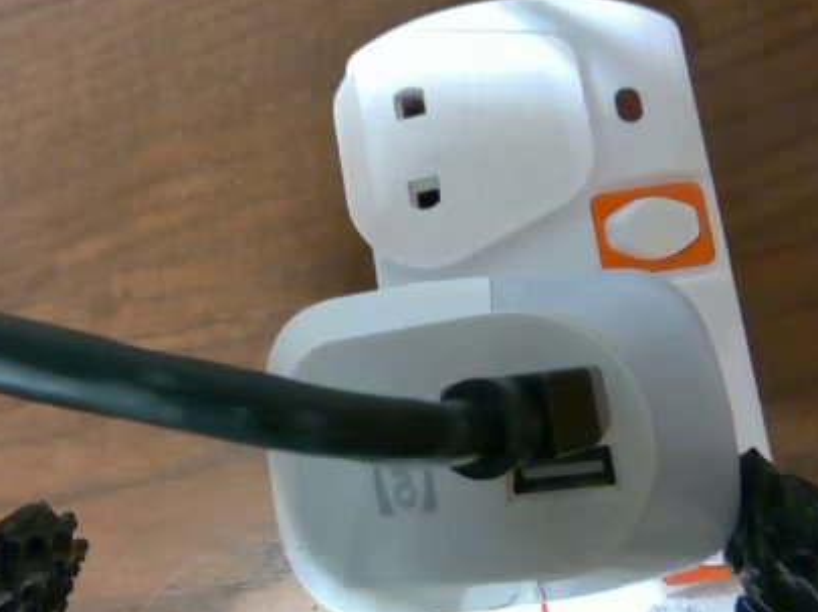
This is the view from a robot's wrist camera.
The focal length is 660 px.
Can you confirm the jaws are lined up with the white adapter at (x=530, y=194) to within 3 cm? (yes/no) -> No.
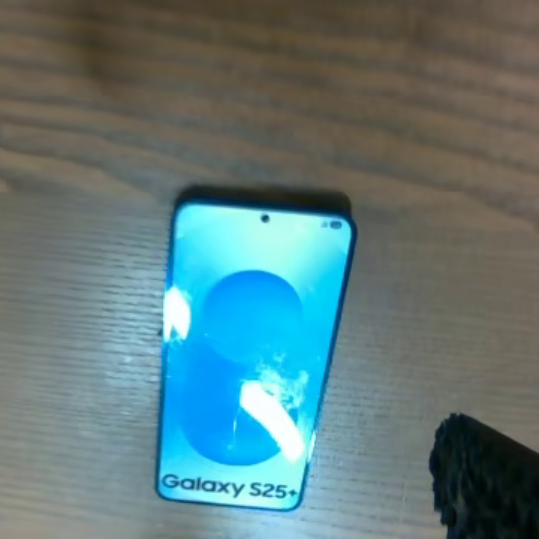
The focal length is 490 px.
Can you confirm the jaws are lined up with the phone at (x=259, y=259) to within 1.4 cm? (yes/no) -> No.
